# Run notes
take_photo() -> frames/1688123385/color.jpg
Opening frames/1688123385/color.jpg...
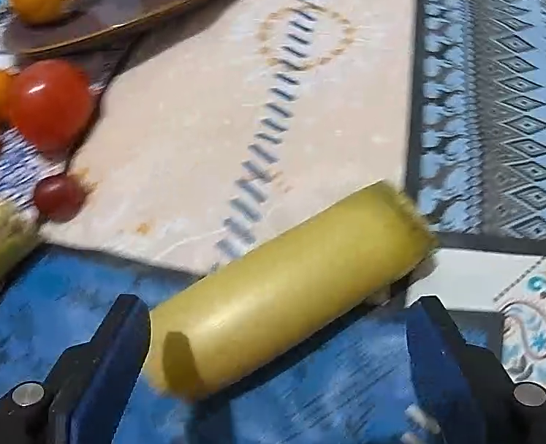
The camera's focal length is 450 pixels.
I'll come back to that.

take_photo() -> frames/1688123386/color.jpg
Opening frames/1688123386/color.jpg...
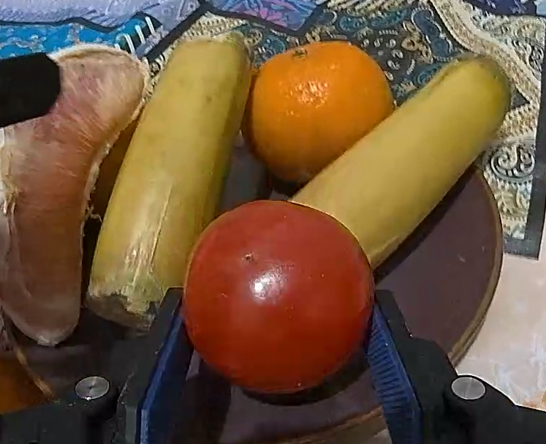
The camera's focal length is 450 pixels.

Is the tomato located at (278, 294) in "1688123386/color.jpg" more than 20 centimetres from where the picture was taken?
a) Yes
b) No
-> b) No
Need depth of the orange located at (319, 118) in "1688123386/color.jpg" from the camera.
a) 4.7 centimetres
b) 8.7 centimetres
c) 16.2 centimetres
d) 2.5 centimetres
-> c) 16.2 centimetres
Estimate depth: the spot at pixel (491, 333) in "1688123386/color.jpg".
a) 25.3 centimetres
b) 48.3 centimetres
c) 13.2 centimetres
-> c) 13.2 centimetres
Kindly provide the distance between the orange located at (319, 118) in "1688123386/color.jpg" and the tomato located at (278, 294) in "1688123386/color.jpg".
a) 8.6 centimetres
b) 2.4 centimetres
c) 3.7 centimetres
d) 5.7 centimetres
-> a) 8.6 centimetres
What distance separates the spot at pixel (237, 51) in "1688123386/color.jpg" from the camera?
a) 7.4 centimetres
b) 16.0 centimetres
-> b) 16.0 centimetres
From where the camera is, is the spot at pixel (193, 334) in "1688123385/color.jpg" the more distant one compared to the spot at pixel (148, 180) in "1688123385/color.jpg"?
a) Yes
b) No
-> b) No
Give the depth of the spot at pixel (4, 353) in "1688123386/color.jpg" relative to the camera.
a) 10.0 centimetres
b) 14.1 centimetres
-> b) 14.1 centimetres
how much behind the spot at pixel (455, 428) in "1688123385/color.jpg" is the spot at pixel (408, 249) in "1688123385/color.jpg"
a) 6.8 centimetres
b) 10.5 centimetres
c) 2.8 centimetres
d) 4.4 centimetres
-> a) 6.8 centimetres
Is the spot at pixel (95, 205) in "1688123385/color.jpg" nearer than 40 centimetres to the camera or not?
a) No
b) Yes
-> b) Yes
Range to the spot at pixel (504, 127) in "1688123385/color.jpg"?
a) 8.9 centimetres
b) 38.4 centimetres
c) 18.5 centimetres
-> c) 18.5 centimetres
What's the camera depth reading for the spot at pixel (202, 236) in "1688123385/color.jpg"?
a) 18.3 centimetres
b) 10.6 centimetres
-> a) 18.3 centimetres
